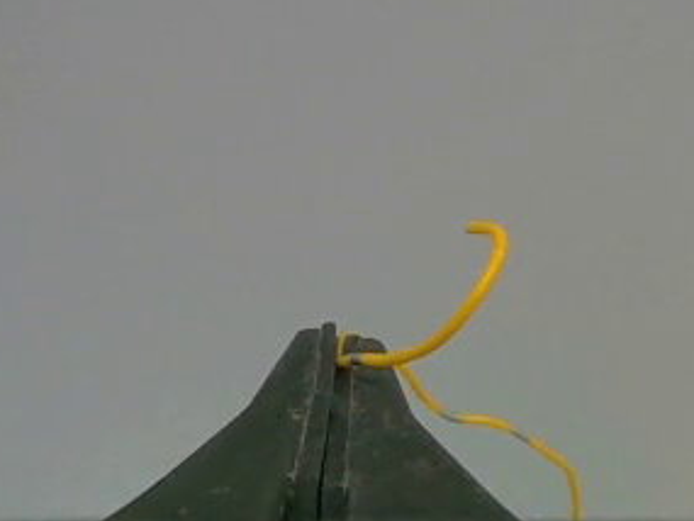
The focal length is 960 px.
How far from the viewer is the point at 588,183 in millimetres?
317

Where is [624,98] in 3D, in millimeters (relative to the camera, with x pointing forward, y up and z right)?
(295, 51, 87)

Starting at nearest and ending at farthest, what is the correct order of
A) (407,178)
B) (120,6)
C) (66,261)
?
1. (120,6)
2. (407,178)
3. (66,261)

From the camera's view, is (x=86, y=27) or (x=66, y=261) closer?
(x=86, y=27)

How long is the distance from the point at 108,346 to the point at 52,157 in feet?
0.288

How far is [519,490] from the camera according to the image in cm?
42.7

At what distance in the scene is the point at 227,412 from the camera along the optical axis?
39.1 cm

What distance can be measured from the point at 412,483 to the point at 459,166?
0.764ft

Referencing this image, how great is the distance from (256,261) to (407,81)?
0.088 m

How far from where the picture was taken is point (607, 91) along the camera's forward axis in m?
0.293

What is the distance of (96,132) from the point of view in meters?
0.303

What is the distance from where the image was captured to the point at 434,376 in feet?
1.238

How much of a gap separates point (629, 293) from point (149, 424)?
7.83 inches

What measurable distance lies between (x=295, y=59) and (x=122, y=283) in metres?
0.111

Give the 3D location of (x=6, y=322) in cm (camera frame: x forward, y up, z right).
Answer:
(35.7, -2.3, -12.6)

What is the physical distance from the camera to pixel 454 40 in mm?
282

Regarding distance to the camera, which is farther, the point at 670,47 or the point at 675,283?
the point at 675,283

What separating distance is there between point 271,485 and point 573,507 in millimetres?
370

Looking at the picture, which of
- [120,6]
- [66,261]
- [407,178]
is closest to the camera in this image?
[120,6]

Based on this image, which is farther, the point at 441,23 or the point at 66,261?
the point at 66,261

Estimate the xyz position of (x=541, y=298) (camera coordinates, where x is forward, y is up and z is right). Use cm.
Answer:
(35.0, -1.4, 7.2)

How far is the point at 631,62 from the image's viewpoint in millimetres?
287

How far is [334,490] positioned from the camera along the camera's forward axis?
8.7 cm
